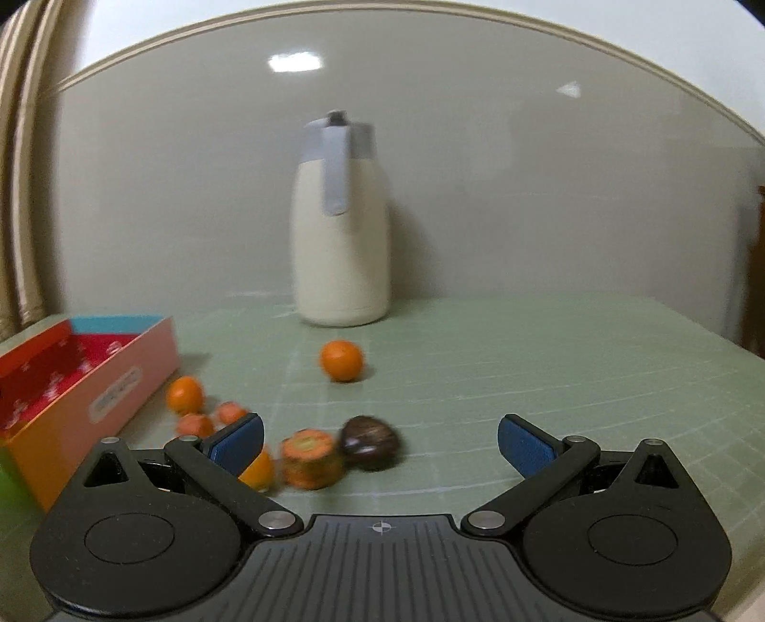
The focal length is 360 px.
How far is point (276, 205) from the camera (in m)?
0.544
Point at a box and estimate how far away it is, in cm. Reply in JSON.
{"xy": [123, 353], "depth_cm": 23.4}
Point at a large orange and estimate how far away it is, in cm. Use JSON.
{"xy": [341, 359], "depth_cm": 30.2}
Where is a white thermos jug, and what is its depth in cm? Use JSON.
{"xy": [341, 238], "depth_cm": 40.9}
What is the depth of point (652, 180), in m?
0.538
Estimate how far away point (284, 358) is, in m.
0.364
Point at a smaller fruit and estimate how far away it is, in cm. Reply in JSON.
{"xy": [195, 424], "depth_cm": 20.9}
